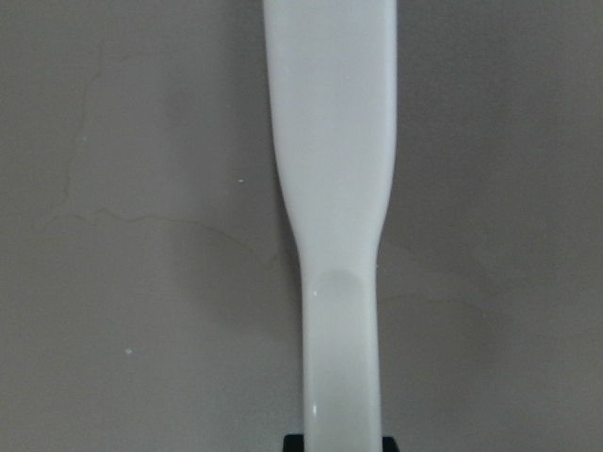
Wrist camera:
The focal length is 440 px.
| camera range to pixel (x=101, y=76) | 20 centimeters |
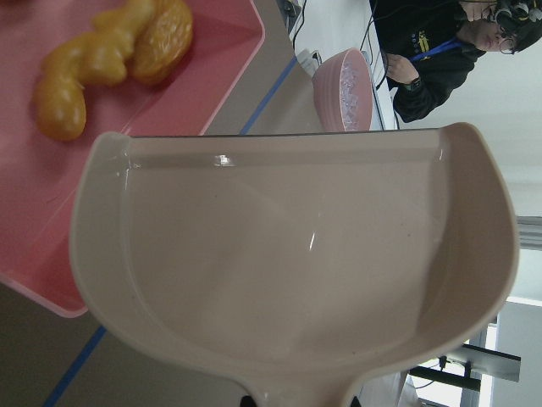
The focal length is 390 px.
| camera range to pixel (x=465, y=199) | 22 centimeters |
